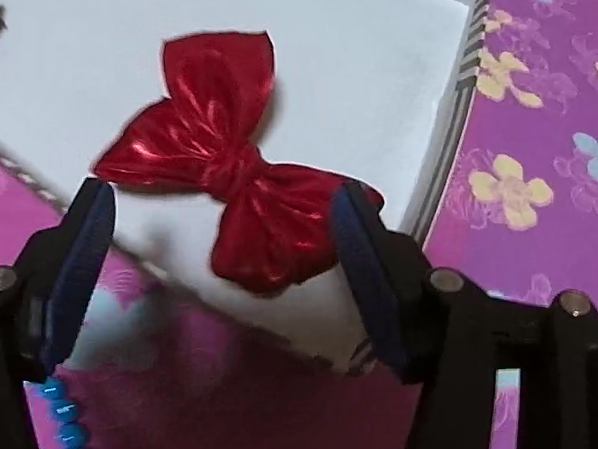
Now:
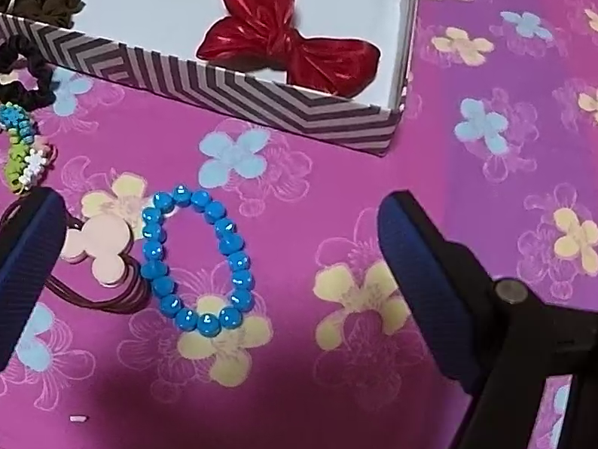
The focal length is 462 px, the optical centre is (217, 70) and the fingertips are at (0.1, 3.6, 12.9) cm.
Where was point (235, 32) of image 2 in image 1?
[165, 136]
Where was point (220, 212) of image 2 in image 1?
[72, 414]
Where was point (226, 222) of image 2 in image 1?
[76, 429]
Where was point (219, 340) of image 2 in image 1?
out of view
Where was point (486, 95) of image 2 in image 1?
[521, 287]
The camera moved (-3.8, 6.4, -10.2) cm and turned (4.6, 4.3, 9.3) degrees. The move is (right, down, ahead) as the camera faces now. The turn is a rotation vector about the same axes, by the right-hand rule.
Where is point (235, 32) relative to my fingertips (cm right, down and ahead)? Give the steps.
Match in image 1: (165, 136)
Lens distortion: small
Without the rotation = (165, 136) rotated by (-4.6, -4.3, -9.3) degrees = (143, 186)
Disparity in y = 186 − 32 = 154 px
Pixels from centre = 186 − 70 = 116 px
Depth = (focal length × move down − pixels from centre × move ahead) ÷ disparity = (462 × 6.4 − 116 × (-10.2)) ÷ 154 = (2956.8 − (-1183.2)) ÷ 154 = 4140 ÷ 154 = 26.9 cm
Right of the camera = (x − centre x) × depth ÷ focal length = (235 − 217) × 26.9 ÷ 462 = 1.0 cm
Down from the camera = (y − centre y) × depth ÷ focal length = (32 − 70) × 26.9 ÷ 462 = -2.2 cm
Offset = (right, down, depth) − fingertips = (1.0, -2.2, 26.9) − (0.1, 3.6, 12.9) = (0.9, -5.8, 14.0) cm
Would closing now pinch that exact spot? no
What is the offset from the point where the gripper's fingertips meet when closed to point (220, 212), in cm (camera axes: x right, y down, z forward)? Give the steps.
Match in image 1: (72, 414)
Lens distortion: too large to triangulate
Estimated depth ≈ 20.3 cm
Right of the camera ≈ 0.1 cm
Down from the camera ≈ 6.5 cm
Offset = (right, down, depth) − fingertips = (0.1, 6.5, 20.3) − (0.1, 3.6, 12.9) = (0.0, 2.9, 7.4) cm
Would closing now pinch that exact spot? no
